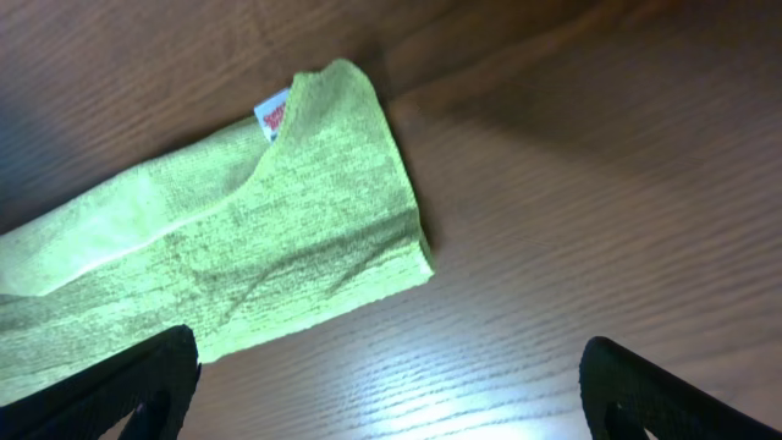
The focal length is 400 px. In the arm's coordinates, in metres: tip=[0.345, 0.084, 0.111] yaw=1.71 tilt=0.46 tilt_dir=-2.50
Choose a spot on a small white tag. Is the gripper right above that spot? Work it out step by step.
Small white tag: pixel (270, 110)
Spot straight below the gripper: (441, 277)
Gap right in the image ≈ -0.089 m
Gap up in the image ≈ 0.088 m
Image right, in the arm's axes = (cos(yaw), sin(yaw)) = (cos(1.71), sin(1.71)) = (-0.139, 0.990)
Image up, in the arm's axes = (-sin(yaw), cos(yaw)) = (-0.990, -0.139)
Move = gap right × image right + gap up × image up = -0.089 × (-0.139, 0.990) + 0.088 × (-0.990, -0.139) = (-0.075, -0.100) m
Goal = tip + move = (0.345, 0.084) + (-0.075, -0.100) = (0.270, -0.016) m
Length of the move = √((-0.075)² + (-0.100)²) = 0.125 m
Lined up (within 0.02 m)? 0.125 ≥ 0.02, so no
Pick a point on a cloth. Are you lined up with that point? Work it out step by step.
Cloth: pixel (248, 236)
Spot straight below the gripper: (441, 277)
Gap right in the image ≈ -0.108 m
Gap up in the image ≈ 0.020 m
Image right, in the arm's axes = (cos(yaw), sin(yaw)) = (cos(1.71), sin(1.71)) = (-0.139, 0.990)
Image up, in the arm's axes = (-sin(yaw), cos(yaw)) = (-0.990, -0.139)
Move = gap right × image right + gap up × image up = -0.108 × (-0.139, 0.990) + 0.020 × (-0.990, -0.139) = (-0.005, -0.110) m
Goal = tip + move = (0.345, 0.084) + (-0.005, -0.110) = (0.340, -0.026) m
Length of the move = √((-0.005)² + (-0.110)²) = 0.110 m
Lined up (within 0.02 m)? 0.110 ≥ 0.02, so no
